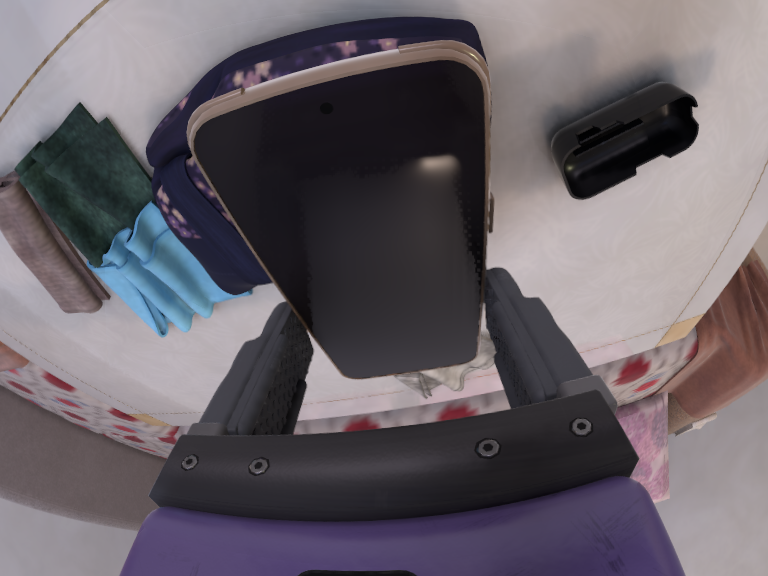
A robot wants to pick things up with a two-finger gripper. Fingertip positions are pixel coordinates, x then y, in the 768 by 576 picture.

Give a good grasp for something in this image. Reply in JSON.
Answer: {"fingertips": [[652, 116], [699, 88]]}

